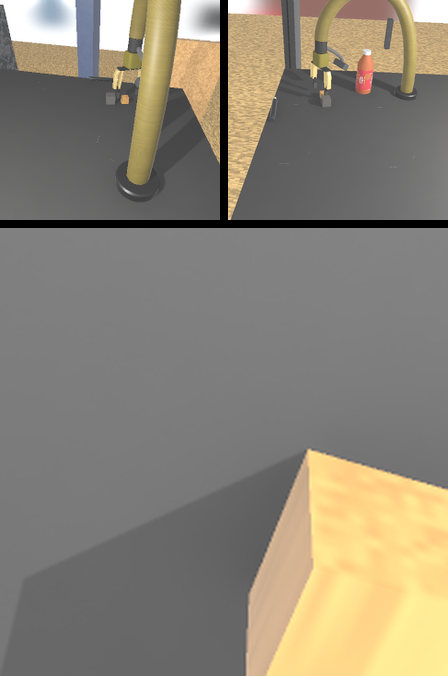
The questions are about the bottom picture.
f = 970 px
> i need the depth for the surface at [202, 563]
Around 12.8 cm.
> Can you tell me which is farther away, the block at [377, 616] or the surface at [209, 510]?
The surface at [209, 510].
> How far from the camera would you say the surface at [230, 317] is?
Around 11.0 cm.
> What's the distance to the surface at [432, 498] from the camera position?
Around 11.7 cm.
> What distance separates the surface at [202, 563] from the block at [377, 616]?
Around 3.3 cm.
